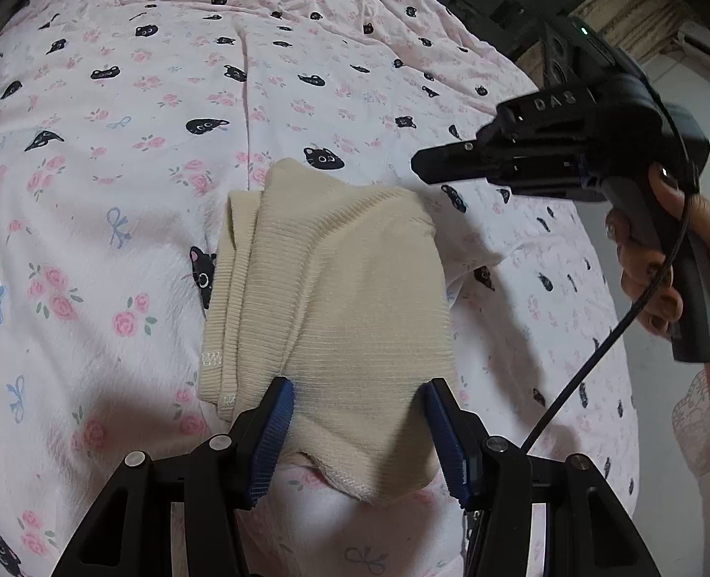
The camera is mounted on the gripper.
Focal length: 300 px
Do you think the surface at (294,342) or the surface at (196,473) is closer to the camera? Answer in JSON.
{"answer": "surface at (196,473)"}
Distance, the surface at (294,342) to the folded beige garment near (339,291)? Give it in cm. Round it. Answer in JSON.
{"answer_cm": 3}
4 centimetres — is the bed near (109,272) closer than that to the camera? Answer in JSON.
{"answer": false}
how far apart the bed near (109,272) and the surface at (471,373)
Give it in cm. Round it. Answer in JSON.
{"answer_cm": 21}
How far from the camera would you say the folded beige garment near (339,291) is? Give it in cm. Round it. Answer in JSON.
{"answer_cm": 13}
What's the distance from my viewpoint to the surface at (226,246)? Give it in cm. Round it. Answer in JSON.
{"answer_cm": 13}
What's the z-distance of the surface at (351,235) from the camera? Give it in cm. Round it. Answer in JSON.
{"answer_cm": 14}
